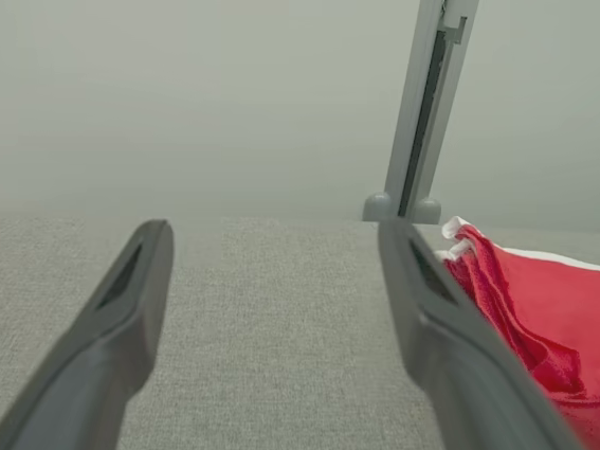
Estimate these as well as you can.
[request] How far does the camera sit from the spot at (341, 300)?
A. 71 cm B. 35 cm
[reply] B
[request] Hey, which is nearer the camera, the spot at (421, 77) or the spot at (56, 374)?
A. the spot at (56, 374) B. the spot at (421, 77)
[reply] A
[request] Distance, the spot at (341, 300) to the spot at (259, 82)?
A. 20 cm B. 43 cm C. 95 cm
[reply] B
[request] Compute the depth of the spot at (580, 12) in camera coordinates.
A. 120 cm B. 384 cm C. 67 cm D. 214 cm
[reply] C
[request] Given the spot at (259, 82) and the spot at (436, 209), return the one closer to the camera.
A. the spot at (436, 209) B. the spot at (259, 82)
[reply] B
